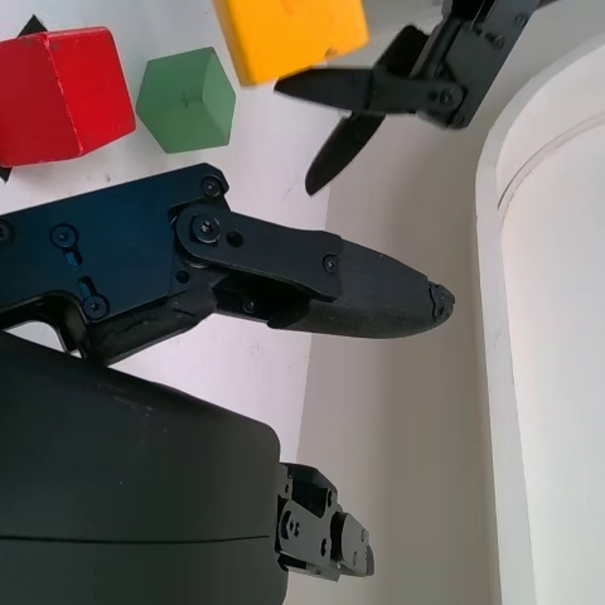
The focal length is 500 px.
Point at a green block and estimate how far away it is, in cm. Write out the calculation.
Position in the image: (187, 97)
Edge pixels: (177, 54), (193, 150)
Size in pixels = √((193 - 177)² + (150 - 54)²) = 97 px
Physical size ≈ 6.3 cm
Distance from the camera = focal length · physical size / size in pixels = 500 · 6.3 / 97 = 32.5 cm
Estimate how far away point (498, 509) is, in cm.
48.2
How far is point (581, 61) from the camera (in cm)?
65.3
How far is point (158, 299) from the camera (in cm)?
8.7
